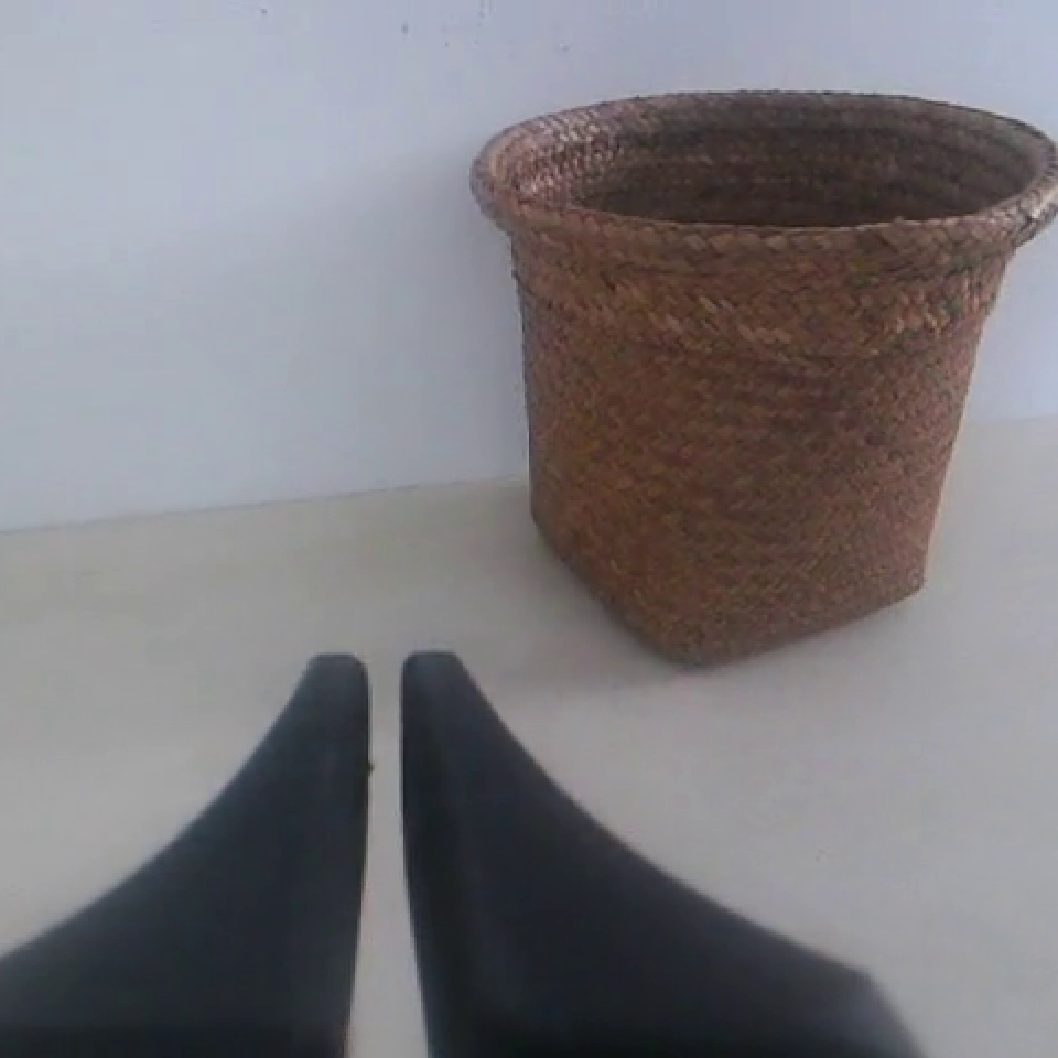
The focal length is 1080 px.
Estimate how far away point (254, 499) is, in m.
0.70
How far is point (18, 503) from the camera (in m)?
0.68
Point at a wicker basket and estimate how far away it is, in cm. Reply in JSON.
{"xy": [757, 274], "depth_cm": 41.3}
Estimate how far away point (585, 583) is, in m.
0.61
